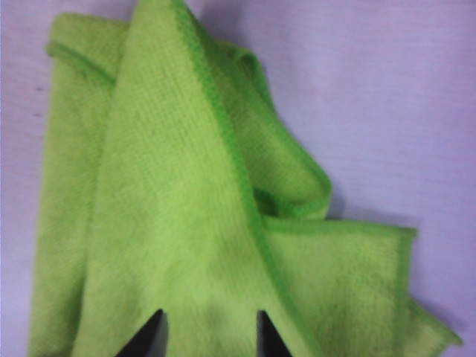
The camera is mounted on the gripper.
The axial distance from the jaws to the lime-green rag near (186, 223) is 5 centimetres.
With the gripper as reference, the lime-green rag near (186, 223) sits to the left.
